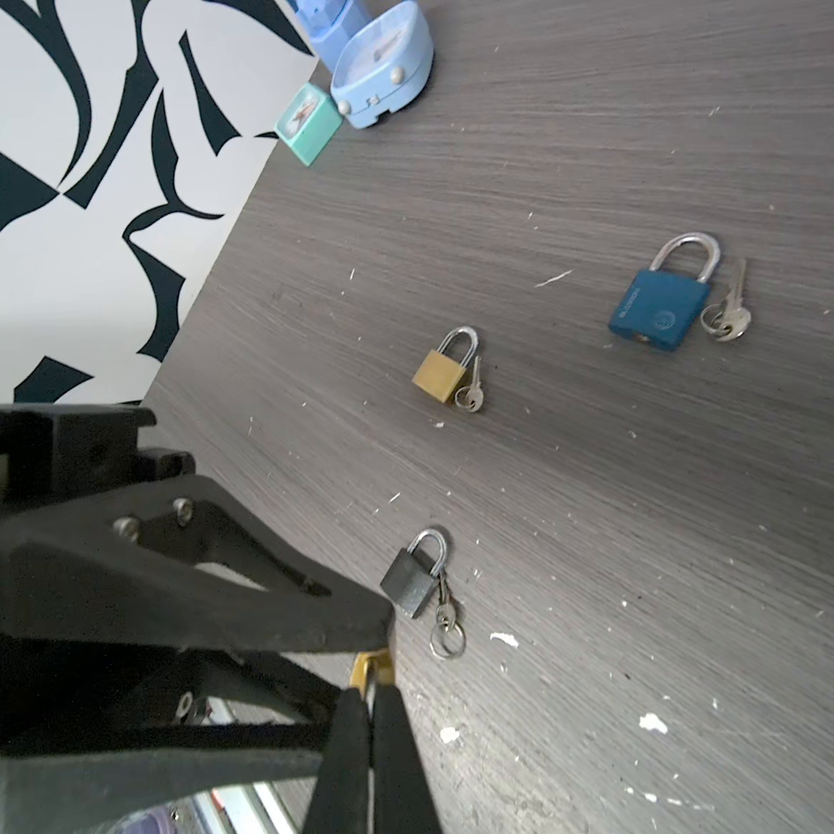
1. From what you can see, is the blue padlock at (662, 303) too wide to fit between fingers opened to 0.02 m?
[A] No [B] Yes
B
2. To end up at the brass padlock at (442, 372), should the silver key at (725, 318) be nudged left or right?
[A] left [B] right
A
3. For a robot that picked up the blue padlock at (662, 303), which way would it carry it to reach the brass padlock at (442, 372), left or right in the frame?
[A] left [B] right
A
